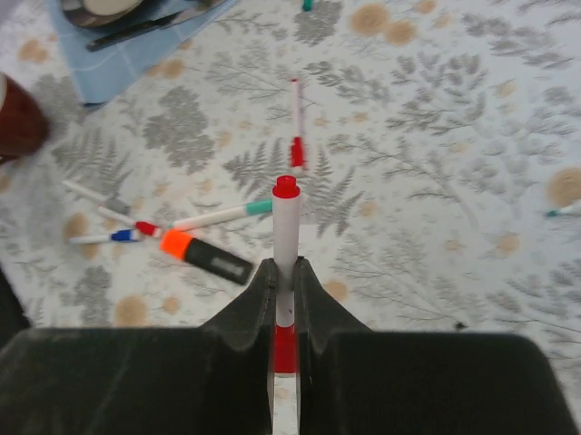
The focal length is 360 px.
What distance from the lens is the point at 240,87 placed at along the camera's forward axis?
1.366 feet

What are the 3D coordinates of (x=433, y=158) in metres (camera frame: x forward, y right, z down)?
(0.322, 0.129, -0.057)

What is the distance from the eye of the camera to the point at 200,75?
1.449 feet

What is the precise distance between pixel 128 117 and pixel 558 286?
0.497 metres

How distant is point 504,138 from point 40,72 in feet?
2.148

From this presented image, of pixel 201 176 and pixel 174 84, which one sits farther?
pixel 174 84

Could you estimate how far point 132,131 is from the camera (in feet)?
1.495

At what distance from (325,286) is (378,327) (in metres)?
0.057

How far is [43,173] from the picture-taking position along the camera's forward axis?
19.40 inches

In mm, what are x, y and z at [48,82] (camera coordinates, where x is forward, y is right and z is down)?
(544, -374, -216)

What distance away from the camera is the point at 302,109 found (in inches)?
14.99

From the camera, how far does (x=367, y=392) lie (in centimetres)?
3.1

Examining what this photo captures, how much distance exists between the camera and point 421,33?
35.8cm

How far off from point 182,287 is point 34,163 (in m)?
0.325

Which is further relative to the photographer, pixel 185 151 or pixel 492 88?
pixel 185 151

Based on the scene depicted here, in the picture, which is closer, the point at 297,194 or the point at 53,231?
the point at 297,194

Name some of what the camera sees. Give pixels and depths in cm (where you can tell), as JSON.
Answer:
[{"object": "red band", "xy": [286, 349]}, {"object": "thin white pen", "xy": [286, 231], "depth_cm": 13.0}, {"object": "red-capped pen", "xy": [296, 127], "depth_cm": 37.5}]

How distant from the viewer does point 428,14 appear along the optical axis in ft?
1.183
